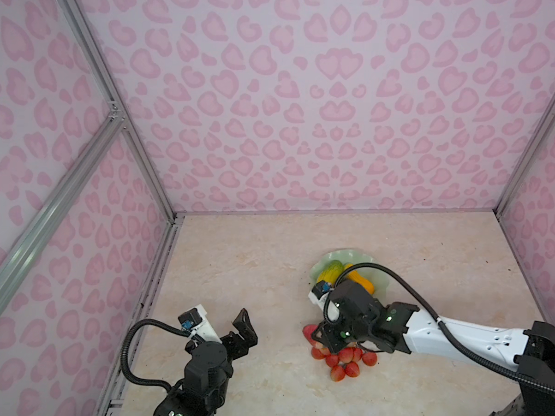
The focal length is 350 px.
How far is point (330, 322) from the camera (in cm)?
71.9
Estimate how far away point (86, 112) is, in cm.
83.7
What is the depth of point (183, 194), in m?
1.210
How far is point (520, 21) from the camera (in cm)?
82.1
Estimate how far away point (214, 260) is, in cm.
110.9
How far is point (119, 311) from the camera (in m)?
0.985
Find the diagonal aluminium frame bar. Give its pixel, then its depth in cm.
(66, 184), 74.7 cm
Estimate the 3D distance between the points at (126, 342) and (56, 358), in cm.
37.9
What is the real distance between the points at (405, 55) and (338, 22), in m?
0.188
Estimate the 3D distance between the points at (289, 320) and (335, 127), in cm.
58.1
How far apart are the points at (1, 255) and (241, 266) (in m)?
0.581
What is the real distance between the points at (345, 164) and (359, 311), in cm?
60.9
